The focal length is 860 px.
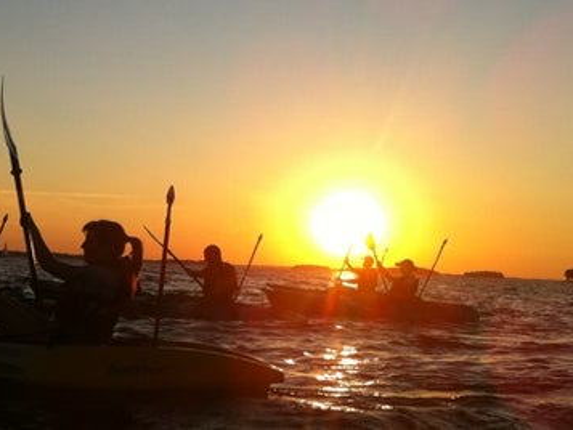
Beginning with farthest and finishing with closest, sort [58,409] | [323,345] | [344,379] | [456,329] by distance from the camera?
[456,329], [323,345], [344,379], [58,409]

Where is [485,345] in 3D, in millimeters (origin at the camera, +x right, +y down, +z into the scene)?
(4432, 2941, 20030)

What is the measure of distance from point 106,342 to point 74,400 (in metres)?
0.87

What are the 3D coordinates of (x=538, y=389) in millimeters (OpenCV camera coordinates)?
(3518, 2454, 12642)

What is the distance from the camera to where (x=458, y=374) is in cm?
1396

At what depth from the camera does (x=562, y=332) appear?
26590mm

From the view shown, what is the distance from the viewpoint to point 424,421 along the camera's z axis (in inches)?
373

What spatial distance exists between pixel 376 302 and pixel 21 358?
725 inches

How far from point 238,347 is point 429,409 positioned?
6.92 metres

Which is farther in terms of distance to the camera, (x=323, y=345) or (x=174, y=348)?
(x=323, y=345)

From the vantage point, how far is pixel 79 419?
8.49 metres

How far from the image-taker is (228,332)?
1953 cm

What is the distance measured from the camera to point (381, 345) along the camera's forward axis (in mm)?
18555

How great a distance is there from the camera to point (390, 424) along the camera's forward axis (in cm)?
920

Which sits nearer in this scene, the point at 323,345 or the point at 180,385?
the point at 180,385

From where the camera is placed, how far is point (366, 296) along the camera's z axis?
26.9m

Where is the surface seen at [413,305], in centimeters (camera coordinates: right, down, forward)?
(386, 279, 2714)

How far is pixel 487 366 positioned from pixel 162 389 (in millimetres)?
7429

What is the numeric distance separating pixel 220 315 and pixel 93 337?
11.8 meters

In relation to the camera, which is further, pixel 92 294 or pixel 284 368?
pixel 284 368

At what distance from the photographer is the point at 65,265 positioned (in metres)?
9.22

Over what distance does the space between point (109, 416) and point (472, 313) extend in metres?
21.5

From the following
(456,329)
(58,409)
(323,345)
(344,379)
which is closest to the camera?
(58,409)
